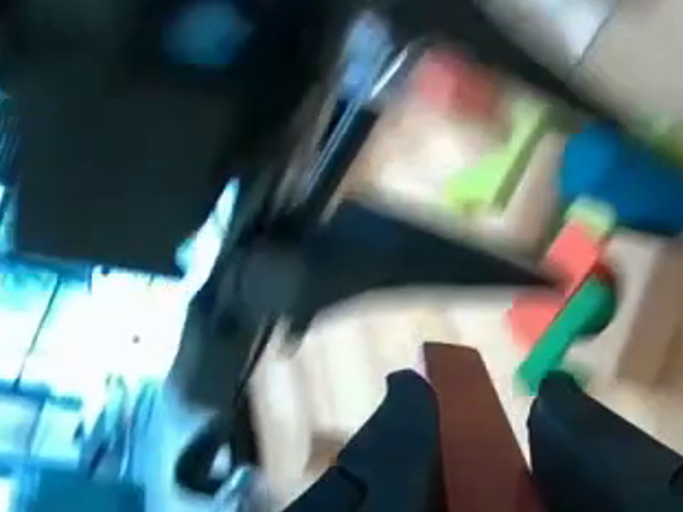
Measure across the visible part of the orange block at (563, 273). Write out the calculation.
True size ≈ 6.2 cm
Edge pixels: (510, 326), (600, 237)
Size in pixels = √((600 − 510)² + (326 − 237)²) = 127 px
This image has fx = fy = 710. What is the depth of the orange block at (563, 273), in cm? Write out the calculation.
Depth = focal length × true size / size in pixels = 710 × 6.2 / 127 = 34.7 cm
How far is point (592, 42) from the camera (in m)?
0.404
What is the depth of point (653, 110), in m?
0.351
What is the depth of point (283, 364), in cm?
63.0
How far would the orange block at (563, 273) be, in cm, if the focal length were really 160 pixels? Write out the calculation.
Depth = focal length × true size / size in pixels = 160 × 6.2 / 127 = 7.8 cm
